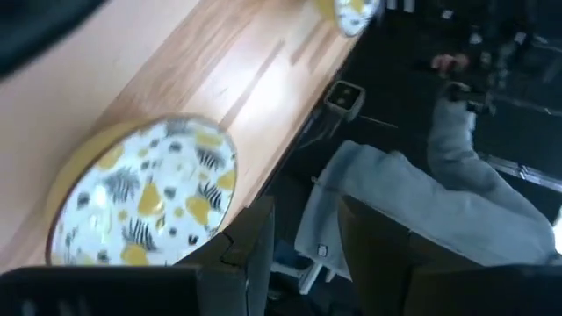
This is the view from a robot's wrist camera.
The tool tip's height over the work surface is 14 cm.
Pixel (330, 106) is 2 cm above the work surface.
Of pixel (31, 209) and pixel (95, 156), pixel (95, 156) is higher.
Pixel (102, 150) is 3 cm above the work surface.
